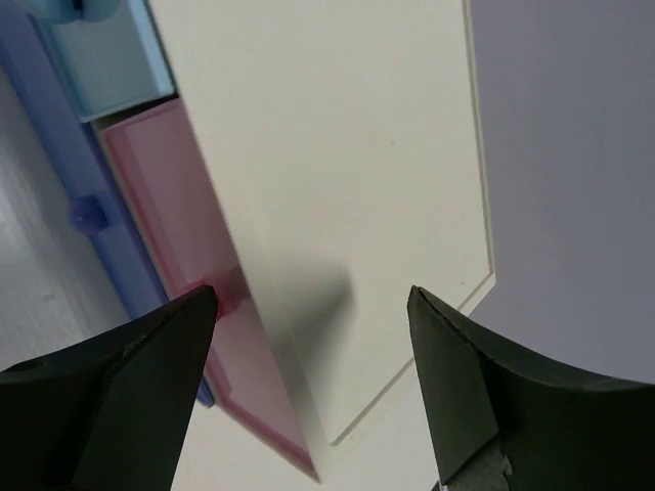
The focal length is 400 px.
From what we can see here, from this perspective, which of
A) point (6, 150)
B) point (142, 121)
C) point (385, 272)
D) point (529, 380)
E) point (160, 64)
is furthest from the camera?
point (6, 150)

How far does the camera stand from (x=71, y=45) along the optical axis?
5.05 inches

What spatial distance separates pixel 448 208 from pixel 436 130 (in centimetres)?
4.0

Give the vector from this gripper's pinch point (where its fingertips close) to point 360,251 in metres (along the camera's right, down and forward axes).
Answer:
(0.019, -0.017, 0.009)

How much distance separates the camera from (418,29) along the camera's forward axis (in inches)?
6.75

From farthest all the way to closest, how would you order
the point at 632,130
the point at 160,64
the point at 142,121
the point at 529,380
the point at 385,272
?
the point at 632,130, the point at 385,272, the point at 142,121, the point at 160,64, the point at 529,380

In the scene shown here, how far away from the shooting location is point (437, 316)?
0.371ft

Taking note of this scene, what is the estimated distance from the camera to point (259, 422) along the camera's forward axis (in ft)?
0.579

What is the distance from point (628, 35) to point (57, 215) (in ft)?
1.373

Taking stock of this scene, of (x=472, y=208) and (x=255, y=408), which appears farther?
(x=472, y=208)

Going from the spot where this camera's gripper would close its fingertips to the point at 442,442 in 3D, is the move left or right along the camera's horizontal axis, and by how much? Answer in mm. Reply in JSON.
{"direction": "right", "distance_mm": 37}

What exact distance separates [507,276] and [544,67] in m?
0.216

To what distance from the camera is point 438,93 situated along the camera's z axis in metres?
0.187

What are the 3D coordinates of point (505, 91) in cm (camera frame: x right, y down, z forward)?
(17.0, -15.3, 38.0)

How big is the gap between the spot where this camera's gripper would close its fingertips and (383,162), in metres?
0.061

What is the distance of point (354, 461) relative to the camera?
0.446 metres

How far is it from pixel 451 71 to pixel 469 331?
0.477 ft

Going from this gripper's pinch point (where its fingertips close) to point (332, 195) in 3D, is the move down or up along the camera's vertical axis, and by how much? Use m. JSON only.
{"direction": "up", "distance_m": 0.037}

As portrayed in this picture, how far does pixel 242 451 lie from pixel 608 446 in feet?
1.096

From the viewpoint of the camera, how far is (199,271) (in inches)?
5.84

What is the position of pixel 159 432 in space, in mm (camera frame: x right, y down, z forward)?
(-43, 46, 101)

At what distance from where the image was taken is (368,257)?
0.163m

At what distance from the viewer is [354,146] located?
0.149m

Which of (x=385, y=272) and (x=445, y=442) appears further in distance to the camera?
(x=385, y=272)

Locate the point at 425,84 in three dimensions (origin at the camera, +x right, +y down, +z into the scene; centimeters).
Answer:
(4.4, -7.5, 17.9)

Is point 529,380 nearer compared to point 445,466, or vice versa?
point 529,380

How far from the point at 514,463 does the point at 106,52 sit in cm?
14.0
